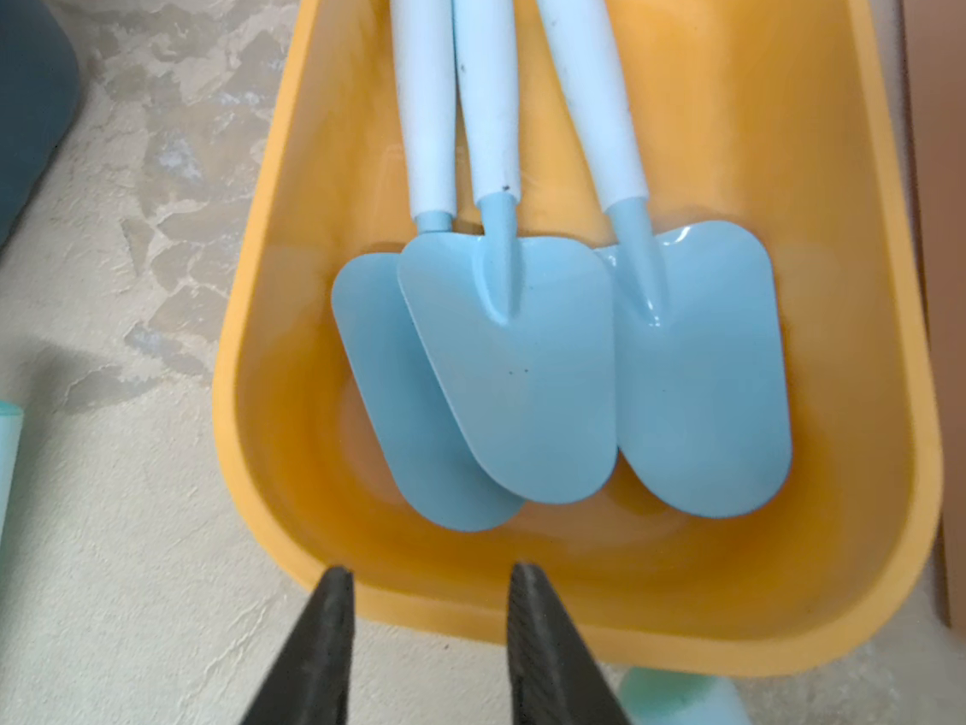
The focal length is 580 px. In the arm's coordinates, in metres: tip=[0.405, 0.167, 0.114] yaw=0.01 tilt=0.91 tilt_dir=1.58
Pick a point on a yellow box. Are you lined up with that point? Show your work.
Yellow box: at (851, 150)
Spot straight below the gripper: (431, 607)
Gap right in the image ≈ 0.116 m
Gap up in the image ≈ 0.106 m
Image right, in the arm's axes = (cos(yaw), sin(yaw)) = (cos(0.01), sin(0.01)) = (1.000, 0.010)
Image up, in the arm's axes = (-sin(yaw), cos(yaw)) = (-0.010, 1.000)
Move = gap right × image right + gap up × image up = 0.116 × (1.000, 0.010) + 0.106 × (-0.010, 1.000) = (0.115, 0.107) m
New position = tip + move = (0.405, 0.167) + (0.115, 0.107) = (0.520, 0.274) m
Length of the move = √(0.115² + 0.107²) = 0.157 m
Lined up (within 0.02 m)? 0.157 ≥ 0.02, so no
